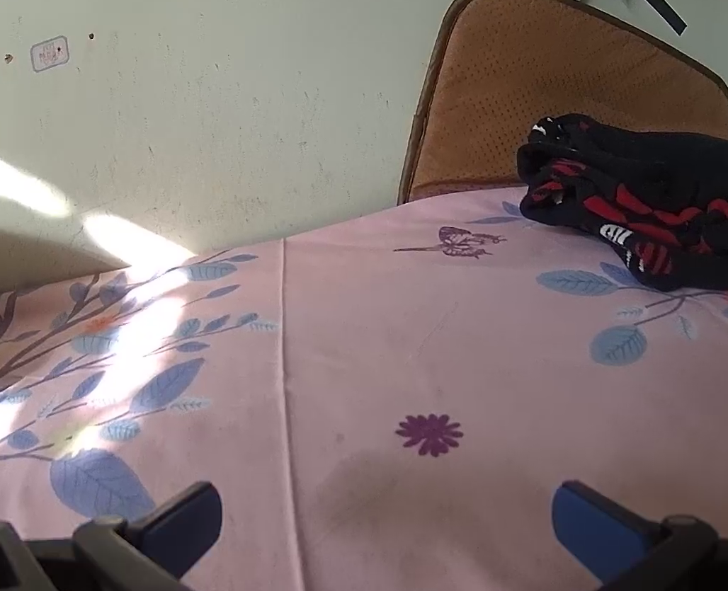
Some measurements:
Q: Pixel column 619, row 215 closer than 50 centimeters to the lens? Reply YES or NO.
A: YES
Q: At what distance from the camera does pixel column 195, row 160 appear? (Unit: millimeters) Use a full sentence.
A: In this image, the depth of pixel column 195, row 160 is roughly 404 millimeters.
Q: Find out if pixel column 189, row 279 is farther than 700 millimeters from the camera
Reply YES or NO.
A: NO
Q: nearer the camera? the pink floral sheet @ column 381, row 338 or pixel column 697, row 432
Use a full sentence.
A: Of the pink floral sheet @ column 381, row 338 and pixel column 697, row 432, the one in front from the camera's view is pixel column 697, row 432.
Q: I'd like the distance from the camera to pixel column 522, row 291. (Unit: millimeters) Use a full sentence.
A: The distance between the lens and pixel column 522, row 291 is 293 millimeters.
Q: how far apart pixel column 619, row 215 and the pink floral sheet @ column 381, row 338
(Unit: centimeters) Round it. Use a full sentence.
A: Between pixel column 619, row 215 and the pink floral sheet @ column 381, row 338, the distance is 17 centimeters.
